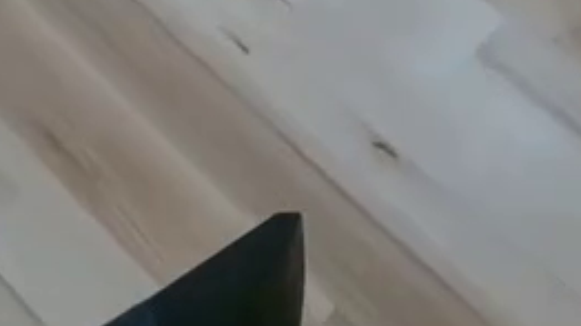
The range from the camera to the surface at [298, 278] is 10.2 centimetres.
The straight-line distance between the surface at [242, 111] and the surface at [233, 180] is 2.9 centimetres.
By my estimate, the surface at [233, 180] is 30.3 centimetres from the camera.
Seen from the camera, the surface at [242, 111] lies at a depth of 30.6 centimetres.
The surface at [455, 324] and the surface at [236, 154] sit about 11.1 centimetres from each other.
